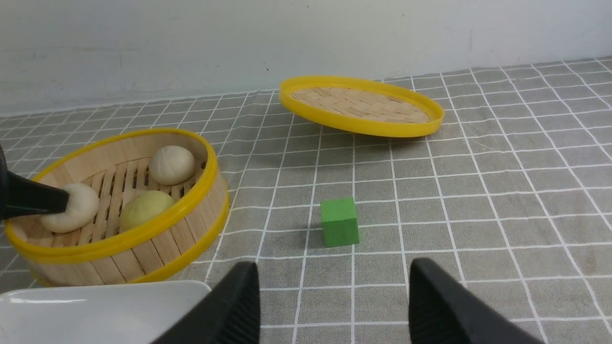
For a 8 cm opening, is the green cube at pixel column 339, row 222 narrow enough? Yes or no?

Yes.

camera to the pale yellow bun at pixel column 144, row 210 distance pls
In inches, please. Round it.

17 in.

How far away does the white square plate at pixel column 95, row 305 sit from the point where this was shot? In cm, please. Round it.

40 cm.

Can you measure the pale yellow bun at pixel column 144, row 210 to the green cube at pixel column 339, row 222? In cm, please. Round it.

19 cm.

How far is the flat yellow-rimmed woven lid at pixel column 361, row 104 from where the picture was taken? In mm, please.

636 mm.

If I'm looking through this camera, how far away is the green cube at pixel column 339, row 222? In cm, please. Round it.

41 cm.

